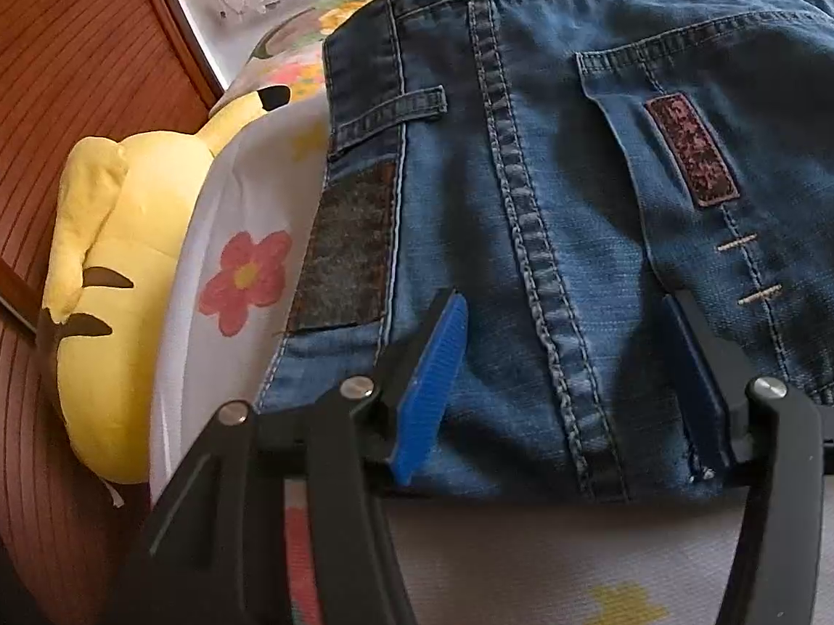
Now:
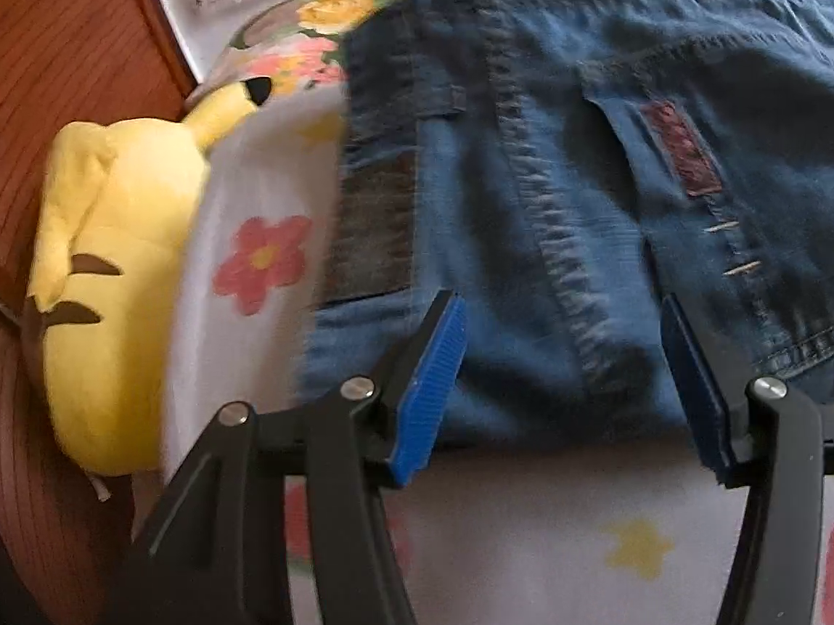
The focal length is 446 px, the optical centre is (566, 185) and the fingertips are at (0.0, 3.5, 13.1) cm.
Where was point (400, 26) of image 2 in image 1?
[384, 25]
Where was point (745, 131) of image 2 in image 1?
[768, 125]
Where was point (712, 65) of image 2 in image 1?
[728, 49]
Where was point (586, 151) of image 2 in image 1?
[581, 156]
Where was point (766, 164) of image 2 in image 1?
[792, 164]
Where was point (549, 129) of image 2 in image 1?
[541, 131]
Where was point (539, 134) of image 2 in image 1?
[530, 137]
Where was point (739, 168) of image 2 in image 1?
[760, 170]
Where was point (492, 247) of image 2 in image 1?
[472, 272]
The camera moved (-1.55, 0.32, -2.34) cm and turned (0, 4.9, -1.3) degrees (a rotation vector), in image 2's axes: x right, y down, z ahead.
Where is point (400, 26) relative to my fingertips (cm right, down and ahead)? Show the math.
Match in image 1: (384, 25)
Lens distortion: significant, but it mostly cancels in the depth
With the camera's turn undone = (384, 25) rotated by (0, -4.9, 1.3) degrees = (342, 14)
Disparity in x = 342 - 400 = -58 px
Pixels from centre = 342 - 566 = -224 px
Depth = (focal length * move right - pixels from centre * move ahead) / disparity = (446 * (-1.55) - (-224) * (-2.34)) / (-58) = (-691.3 - 524.16) / (-58) = -1215.46 / (-58) = 21.0 cm
Right of the camera ~ -8.6 cm
Down from the camera ~ -8.3 cm
Offset = (right, down, depth) - fingertips = (-8.6, -8.3, 21.0) - (0.0, 3.5, 13.1) = (-8.6, -11.8, 7.9) cm
If I closed now, would that point be between the fingertips? no
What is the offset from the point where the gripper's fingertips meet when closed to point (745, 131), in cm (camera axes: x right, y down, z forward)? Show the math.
Match in image 1: (768, 125)
Lens distortion: too large to triangulate
Depth ~ 17.8 cm
Right of the camera ~ 7.7 cm
Down from the camera ~ -2.3 cm
Offset = (right, down, depth) - fingertips = (7.7, -2.3, 17.8) - (0.0, 3.5, 13.1) = (7.7, -5.8, 4.7) cm
If I closed now, would that point be between the fingertips? no
